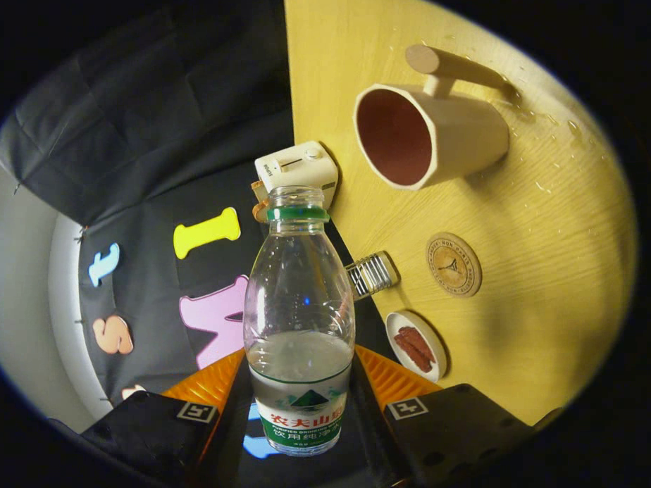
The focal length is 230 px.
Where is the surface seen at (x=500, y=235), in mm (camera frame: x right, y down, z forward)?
(190, -13, 197)

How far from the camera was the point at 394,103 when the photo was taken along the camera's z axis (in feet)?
0.46

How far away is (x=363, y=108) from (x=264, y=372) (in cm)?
20.9

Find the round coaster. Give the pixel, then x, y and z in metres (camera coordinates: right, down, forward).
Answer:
(454,265), at (0.174, 0.030, 0.276)

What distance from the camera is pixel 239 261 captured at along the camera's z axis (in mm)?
738

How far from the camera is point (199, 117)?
2.275 ft

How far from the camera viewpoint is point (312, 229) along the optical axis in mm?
111

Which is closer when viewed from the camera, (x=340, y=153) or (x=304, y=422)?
(x=304, y=422)

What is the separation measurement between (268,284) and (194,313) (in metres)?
0.72

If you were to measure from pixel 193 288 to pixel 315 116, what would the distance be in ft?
2.36

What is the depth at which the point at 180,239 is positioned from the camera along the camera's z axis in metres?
0.79

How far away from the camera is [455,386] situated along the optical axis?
6.9cm

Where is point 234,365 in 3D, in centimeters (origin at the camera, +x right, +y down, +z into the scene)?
(-4.9, 7.7, 10.3)

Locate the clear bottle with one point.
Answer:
[299,323]

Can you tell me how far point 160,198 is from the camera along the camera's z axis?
913 mm

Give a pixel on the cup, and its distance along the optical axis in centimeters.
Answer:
[435,133], 10.3 centimeters

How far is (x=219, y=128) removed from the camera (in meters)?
0.77

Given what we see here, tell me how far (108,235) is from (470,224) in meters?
1.47

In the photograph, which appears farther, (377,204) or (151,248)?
(151,248)

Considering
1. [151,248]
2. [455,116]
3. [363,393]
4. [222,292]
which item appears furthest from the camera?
[151,248]
